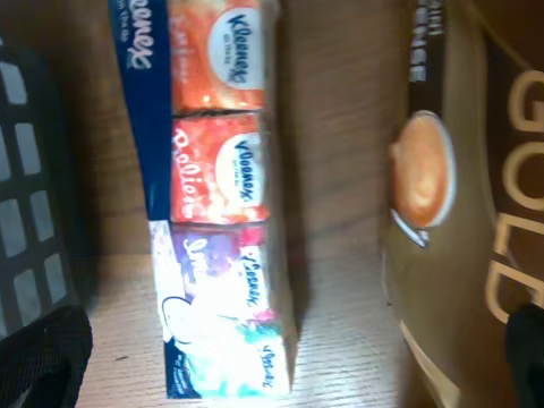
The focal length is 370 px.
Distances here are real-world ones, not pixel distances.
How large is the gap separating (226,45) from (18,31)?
6.30 inches

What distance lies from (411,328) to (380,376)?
111 mm

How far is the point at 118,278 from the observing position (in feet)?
0.887

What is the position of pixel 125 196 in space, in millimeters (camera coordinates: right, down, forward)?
(-98, -5, 257)

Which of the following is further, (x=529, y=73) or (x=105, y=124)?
(x=105, y=124)

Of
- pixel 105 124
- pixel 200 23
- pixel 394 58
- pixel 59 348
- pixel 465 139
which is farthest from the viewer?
pixel 105 124

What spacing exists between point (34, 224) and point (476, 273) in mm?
211

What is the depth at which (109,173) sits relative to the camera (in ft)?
0.836

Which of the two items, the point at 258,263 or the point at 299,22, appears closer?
the point at 258,263

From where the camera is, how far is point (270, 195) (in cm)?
18.9

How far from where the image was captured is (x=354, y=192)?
0.233m

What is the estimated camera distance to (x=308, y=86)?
0.223m

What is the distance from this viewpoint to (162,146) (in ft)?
0.596

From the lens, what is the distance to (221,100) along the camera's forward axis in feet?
0.569

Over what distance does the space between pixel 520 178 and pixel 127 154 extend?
8.82 inches

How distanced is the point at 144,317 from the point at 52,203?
106mm

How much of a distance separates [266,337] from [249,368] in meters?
0.023

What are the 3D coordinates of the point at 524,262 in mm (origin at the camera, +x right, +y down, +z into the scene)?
(83, 19, 113)

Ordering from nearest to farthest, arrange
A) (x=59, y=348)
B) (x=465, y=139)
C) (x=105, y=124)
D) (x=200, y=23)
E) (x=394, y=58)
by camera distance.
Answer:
(x=59, y=348) < (x=465, y=139) < (x=200, y=23) < (x=394, y=58) < (x=105, y=124)

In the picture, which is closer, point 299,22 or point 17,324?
point 17,324

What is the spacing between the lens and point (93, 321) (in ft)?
0.923

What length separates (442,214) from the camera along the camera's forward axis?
14.5cm

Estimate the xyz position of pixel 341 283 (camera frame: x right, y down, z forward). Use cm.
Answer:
(4.8, 5.4, 24.7)
